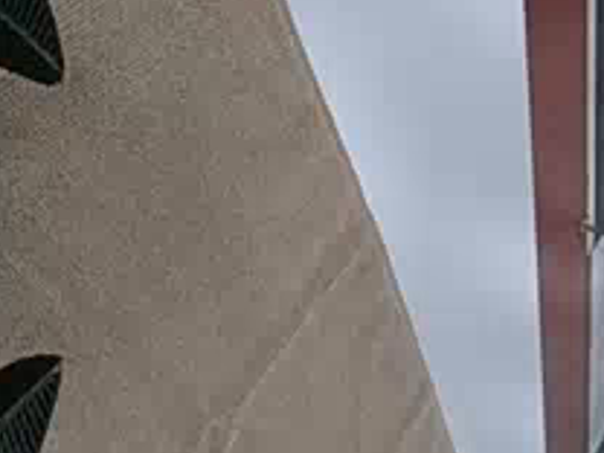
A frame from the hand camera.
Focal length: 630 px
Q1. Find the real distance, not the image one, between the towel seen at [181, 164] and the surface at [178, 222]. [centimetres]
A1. 2.6 cm

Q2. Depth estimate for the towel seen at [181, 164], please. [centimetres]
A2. 27.5 cm

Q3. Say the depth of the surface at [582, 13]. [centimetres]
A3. 281.9 cm

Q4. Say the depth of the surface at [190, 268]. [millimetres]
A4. 293 mm

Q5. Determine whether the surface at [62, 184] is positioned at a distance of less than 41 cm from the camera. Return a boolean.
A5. true

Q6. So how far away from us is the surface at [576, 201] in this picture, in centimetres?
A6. 333.0 cm

